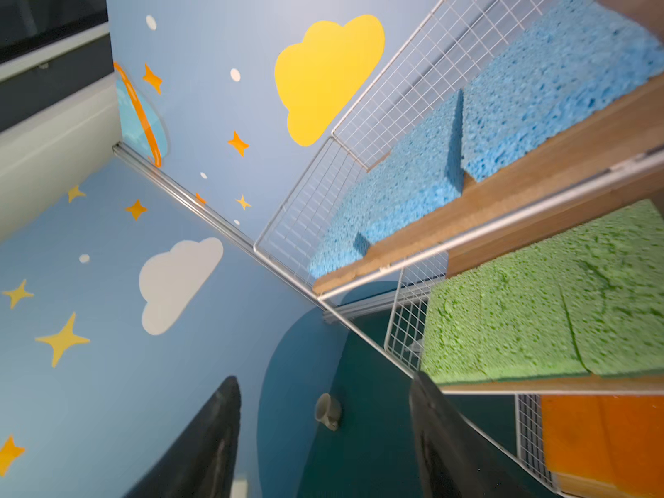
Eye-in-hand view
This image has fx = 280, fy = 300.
[request] need distance the surface at [189, 62] to the surface at [47, 374]
a: 1.364 m
b: 0.716 m
[reply] b
[request] Is it the surface at [521, 243] or the surface at [70, 482] that's farther from the camera?
a: the surface at [521, 243]
b: the surface at [70, 482]
[reply] b
[request] Camera distance of the surface at [164, 340]?
a: 1.564 m
b: 2.238 m
c: 0.763 m
d: 1.092 m
[reply] c
[request] which is deeper the surface at [212, 473] or the surface at [47, 374]
a: the surface at [47, 374]
b: the surface at [212, 473]
[reply] a
[request] Depth of the surface at [247, 330] from the viewer?
a: 0.245 m
b: 0.889 m
c: 0.377 m
d: 0.579 m
[reply] b
[request] Is the surface at [189, 62] in excess of 1 m from the lens?
a: Yes
b: No
[reply] b
